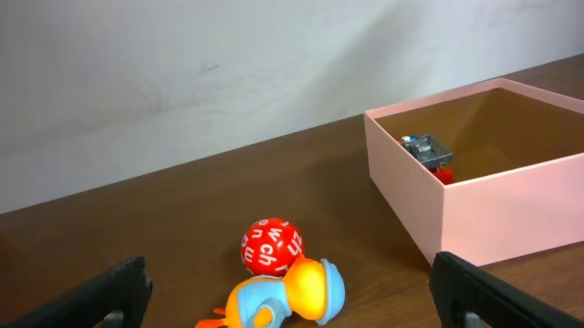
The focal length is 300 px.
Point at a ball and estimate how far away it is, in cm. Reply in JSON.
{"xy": [272, 246], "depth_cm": 28.7}
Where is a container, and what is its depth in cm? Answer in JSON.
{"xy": [511, 205], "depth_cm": 23.2}
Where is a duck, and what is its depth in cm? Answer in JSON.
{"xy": [284, 296], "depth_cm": 24.8}
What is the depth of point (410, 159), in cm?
27.0
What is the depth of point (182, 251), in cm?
38.7
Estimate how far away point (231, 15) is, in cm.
52.7
